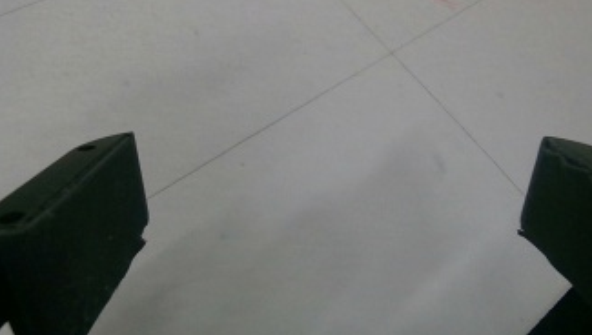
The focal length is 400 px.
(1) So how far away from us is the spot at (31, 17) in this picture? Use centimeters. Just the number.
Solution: 15
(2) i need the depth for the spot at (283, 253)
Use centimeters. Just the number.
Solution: 13
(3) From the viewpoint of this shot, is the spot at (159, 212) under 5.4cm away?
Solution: No.
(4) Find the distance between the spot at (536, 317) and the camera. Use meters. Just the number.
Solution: 0.13
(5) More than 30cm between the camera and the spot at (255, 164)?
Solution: No.
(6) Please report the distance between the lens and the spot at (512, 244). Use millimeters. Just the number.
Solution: 135
